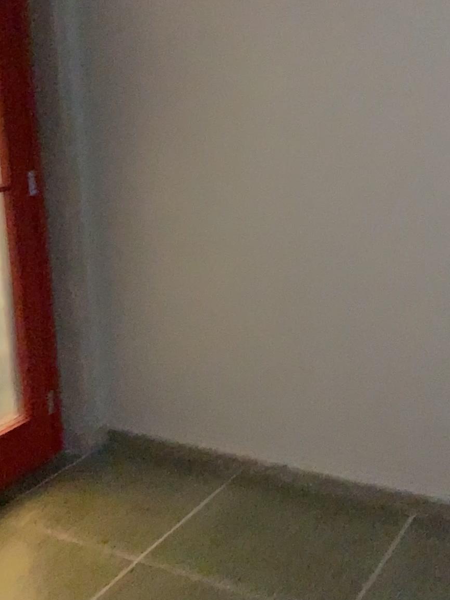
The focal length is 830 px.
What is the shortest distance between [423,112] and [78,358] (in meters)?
1.65

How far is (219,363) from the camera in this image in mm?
3140

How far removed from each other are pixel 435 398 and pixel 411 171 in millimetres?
748

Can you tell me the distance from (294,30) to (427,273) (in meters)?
0.89

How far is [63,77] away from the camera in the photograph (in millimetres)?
3089

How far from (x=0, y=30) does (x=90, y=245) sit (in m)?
0.87

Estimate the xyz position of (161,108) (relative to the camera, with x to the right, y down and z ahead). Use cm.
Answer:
(-23, -69, 301)

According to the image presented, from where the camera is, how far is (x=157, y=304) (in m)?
3.22

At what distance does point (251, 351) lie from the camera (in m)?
3.06

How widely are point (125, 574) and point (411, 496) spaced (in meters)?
1.03

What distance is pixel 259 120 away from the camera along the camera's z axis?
2.83 meters

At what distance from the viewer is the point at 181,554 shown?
8.55ft

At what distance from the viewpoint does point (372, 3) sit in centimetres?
255

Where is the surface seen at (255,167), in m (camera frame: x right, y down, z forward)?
(0.10, -0.46, 2.88)

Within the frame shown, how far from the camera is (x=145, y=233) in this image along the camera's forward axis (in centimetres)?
318

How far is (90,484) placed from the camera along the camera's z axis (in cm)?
310

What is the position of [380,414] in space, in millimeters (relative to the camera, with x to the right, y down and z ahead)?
(534, 392, 2873)
